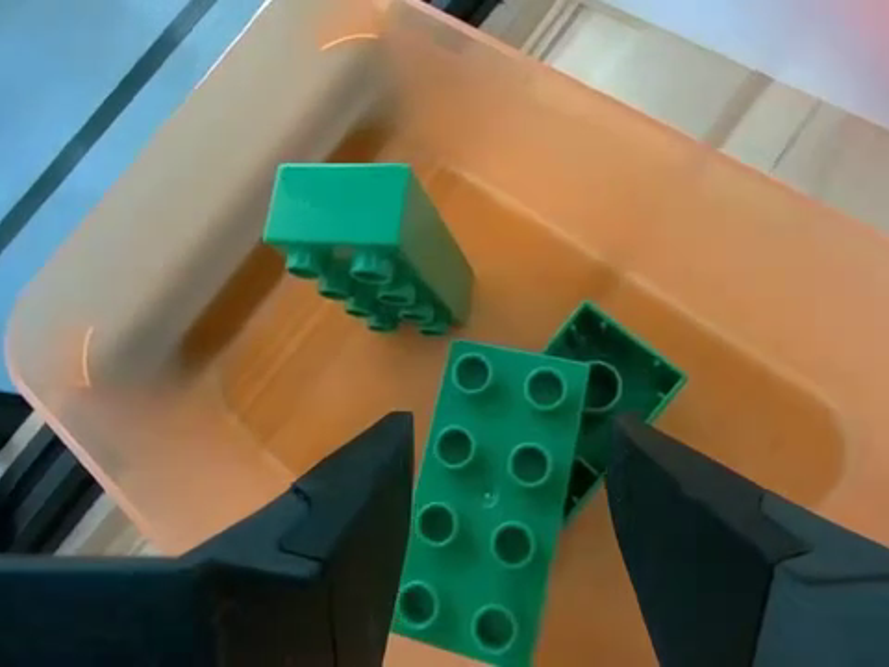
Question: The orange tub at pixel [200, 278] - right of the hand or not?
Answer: No

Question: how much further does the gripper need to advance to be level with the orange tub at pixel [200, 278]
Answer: Approximately 0.080 meters

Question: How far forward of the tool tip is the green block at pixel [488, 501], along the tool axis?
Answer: Approximately 0.007 meters

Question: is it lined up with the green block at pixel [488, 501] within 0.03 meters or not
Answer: Yes

